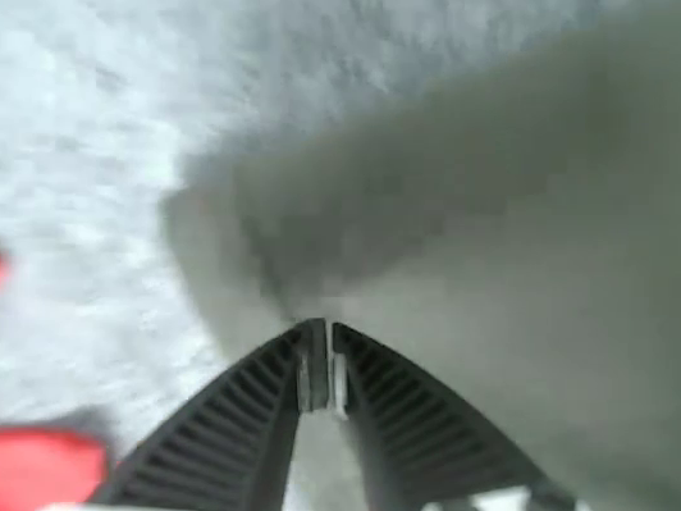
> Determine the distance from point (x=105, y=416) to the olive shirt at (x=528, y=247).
12.0 cm.
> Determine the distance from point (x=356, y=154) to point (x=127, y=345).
7.7 cm.
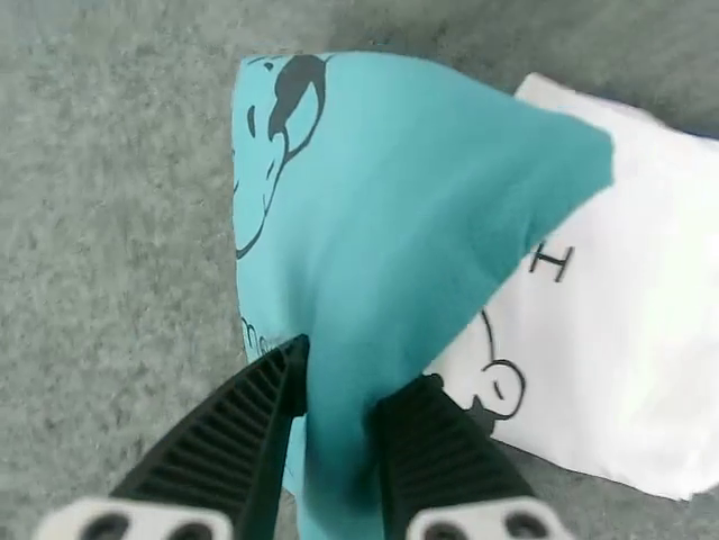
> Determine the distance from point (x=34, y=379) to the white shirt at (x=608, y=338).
30.9 cm.
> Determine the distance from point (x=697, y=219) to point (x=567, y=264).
5.8 cm.
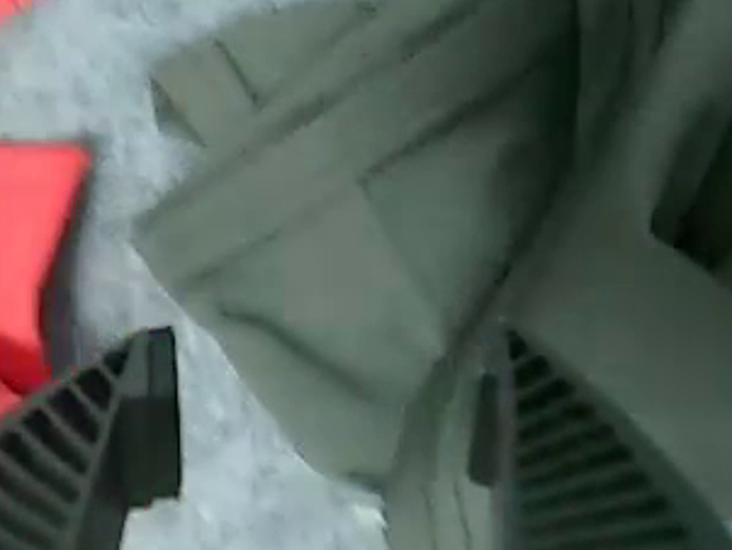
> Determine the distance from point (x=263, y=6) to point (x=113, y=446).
17.8 cm.
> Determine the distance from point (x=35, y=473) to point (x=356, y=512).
16.6 cm.
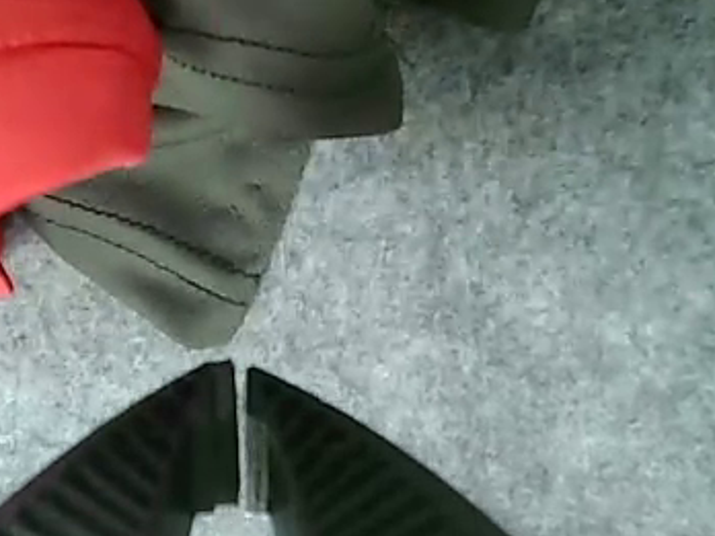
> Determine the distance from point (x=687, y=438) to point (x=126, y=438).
11.4 cm.
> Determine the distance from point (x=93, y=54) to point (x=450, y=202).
7.9 cm.
